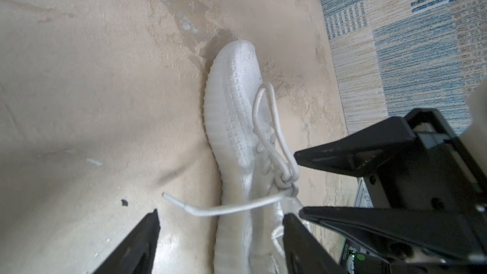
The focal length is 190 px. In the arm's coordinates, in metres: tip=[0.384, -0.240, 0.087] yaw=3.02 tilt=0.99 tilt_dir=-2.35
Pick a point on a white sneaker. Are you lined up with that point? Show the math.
White sneaker: pixel (258, 175)
Going straight down, the gripper lands at: (154, 205)
Gap right in the image ≈ 0.071 m
Gap up in the image ≈ 0.020 m
Image right, in the arm's axes = (cos(yaw), sin(yaw)) = (cos(3.02), sin(3.02)) = (-0.993, 0.121)
Image up, in the arm's axes = (-sin(yaw), cos(yaw)) = (-0.121, -0.993)
Move = gap right × image right + gap up × image up = 0.071 × (-0.993, 0.121) + 0.020 × (-0.121, -0.993) = (-0.073, -0.011) m
New position = tip + move = (0.384, -0.240) + (-0.073, -0.011) = (0.311, -0.251) m
Length of the move = √((-0.073)² + (-0.011)²) = 0.074 m
Lined up (within 0.02 m)? 0.074 ≥ 0.02, so no
